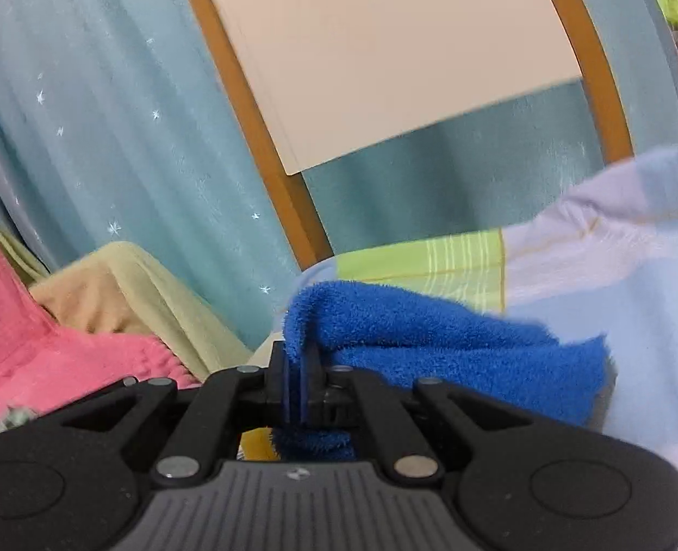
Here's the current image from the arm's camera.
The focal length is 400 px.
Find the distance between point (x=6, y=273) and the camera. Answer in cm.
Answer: Approximately 81.1 centimetres
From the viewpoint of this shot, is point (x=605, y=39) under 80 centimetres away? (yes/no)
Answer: Yes
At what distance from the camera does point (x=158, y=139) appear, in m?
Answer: Approximately 0.630 metres
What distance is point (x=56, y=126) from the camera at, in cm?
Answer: Approximately 71.9 centimetres
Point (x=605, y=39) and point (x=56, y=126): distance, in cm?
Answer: Approximately 103.3 centimetres
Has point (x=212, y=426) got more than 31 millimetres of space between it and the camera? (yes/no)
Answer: Yes
